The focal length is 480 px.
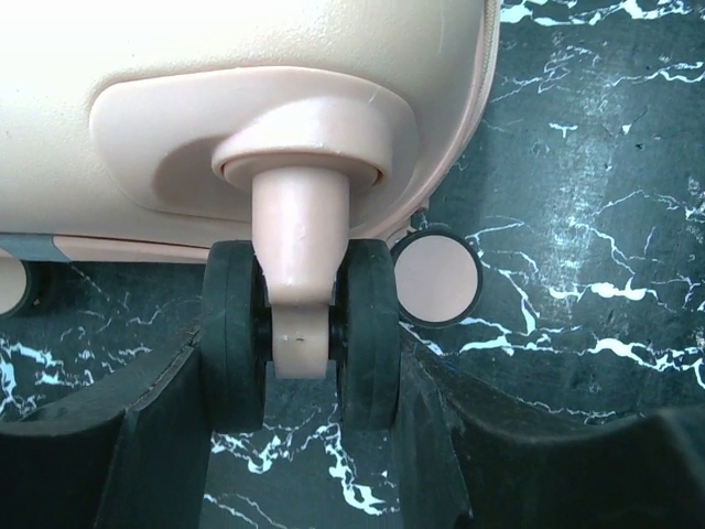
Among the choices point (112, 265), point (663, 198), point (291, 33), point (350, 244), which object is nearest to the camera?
point (291, 33)

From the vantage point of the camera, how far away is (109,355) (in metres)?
0.339

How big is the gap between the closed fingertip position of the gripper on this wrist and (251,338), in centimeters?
3.7

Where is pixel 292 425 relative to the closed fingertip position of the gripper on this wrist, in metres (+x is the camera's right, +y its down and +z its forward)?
(-0.025, 0.090, 0.170)

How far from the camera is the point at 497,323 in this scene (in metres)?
0.304

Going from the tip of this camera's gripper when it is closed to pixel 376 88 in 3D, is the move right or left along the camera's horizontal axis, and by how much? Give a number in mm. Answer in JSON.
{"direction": "right", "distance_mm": 21}

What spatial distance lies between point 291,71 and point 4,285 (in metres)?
0.315

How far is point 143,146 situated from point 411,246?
0.219 m

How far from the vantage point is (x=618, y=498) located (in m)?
0.032

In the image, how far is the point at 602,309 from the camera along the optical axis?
296 millimetres

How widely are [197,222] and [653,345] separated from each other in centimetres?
27.4

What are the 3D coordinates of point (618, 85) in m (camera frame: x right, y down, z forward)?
(0.159, -0.108, 0.301)

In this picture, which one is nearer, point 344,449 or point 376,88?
point 376,88

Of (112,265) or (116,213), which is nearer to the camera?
(116,213)

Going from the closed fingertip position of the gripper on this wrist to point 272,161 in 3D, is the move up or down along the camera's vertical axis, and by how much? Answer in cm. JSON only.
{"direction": "up", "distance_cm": 4.2}

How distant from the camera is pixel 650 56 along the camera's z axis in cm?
29.9

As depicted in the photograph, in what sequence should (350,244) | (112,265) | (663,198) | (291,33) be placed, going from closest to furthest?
1. (291,33)
2. (350,244)
3. (663,198)
4. (112,265)

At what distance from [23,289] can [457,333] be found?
0.294 meters

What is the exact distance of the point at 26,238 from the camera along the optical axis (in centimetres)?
15.3

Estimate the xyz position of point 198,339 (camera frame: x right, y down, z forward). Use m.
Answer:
(-0.037, 0.018, 0.111)

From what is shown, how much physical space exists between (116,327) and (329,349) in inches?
10.83

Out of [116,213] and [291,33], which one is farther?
[116,213]

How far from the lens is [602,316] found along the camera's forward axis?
0.971 feet

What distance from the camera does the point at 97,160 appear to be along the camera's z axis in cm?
11.5

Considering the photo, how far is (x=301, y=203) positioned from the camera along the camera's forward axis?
110 millimetres

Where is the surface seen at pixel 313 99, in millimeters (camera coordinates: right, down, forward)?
(-9, -35, 102)

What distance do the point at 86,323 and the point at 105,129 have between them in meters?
0.285
